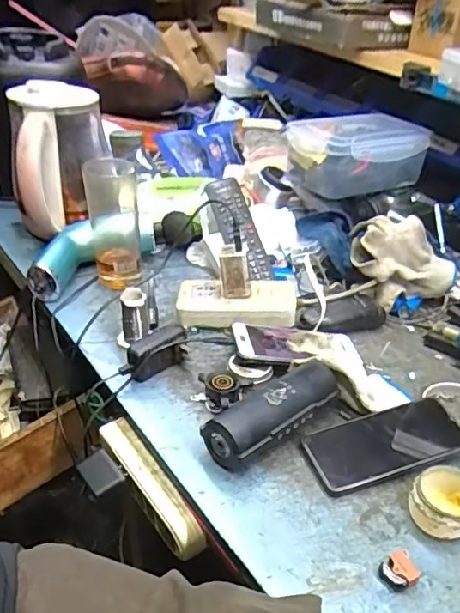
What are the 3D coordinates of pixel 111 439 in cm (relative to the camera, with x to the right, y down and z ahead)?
(-12.8, 14.7, 58.8)

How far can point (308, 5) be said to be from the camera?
0.935m

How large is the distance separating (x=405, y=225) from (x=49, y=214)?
20.26 inches

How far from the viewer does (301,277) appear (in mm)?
791

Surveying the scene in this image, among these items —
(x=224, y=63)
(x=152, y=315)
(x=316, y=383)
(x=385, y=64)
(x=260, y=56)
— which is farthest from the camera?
(x=224, y=63)

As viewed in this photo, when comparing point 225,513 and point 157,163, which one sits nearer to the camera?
point 225,513

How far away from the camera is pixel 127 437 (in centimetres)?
58.1

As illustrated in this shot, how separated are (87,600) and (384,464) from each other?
0.975 ft

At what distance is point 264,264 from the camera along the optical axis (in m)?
0.818

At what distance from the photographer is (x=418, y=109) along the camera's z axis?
971 millimetres

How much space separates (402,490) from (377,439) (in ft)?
0.187

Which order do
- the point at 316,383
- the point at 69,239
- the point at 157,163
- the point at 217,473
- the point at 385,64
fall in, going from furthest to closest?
the point at 157,163
the point at 385,64
the point at 69,239
the point at 316,383
the point at 217,473

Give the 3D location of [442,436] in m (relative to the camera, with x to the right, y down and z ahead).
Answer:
(0.216, 0.132, 0.523)

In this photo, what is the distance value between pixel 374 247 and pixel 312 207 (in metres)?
0.194

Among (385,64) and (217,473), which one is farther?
(385,64)

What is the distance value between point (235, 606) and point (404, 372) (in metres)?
0.419

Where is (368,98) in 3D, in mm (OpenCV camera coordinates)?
(241, -345, 1006)

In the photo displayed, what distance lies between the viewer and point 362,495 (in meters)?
0.483

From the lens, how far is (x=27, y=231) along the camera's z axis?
929 millimetres

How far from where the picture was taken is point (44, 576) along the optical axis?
342 millimetres

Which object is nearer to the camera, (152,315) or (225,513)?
(225,513)

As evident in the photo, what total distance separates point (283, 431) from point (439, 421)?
6.68 inches

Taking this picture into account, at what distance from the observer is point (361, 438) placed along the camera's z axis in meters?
0.530
